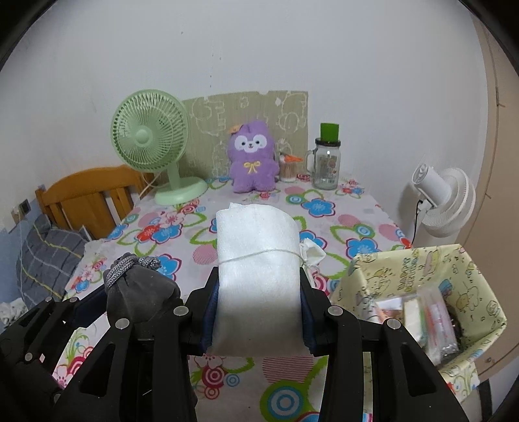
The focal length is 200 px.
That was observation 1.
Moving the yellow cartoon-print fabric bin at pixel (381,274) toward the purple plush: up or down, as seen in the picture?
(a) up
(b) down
(a)
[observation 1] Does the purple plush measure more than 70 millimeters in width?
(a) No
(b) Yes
(b)
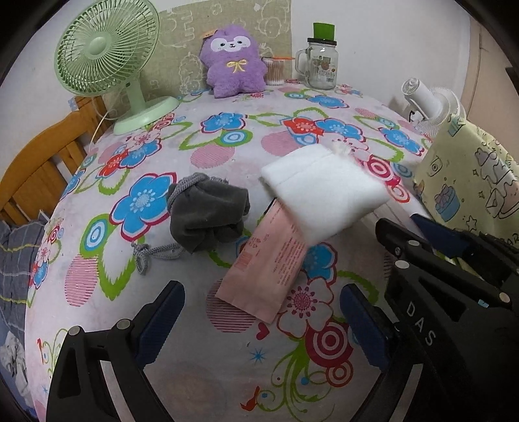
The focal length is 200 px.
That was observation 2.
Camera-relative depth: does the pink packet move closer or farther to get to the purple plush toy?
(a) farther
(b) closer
(a)
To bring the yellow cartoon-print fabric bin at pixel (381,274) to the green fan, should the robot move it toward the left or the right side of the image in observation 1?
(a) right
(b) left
(b)
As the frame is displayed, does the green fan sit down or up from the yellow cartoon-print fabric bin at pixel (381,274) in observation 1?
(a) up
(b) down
(a)
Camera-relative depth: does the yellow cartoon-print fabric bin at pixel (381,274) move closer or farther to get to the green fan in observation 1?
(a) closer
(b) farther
(b)
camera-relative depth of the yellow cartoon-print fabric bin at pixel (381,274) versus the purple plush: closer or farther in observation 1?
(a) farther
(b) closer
(b)
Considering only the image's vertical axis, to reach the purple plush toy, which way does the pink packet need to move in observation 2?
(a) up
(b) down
(a)
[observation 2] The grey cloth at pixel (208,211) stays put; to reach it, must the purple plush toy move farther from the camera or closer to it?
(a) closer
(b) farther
(a)
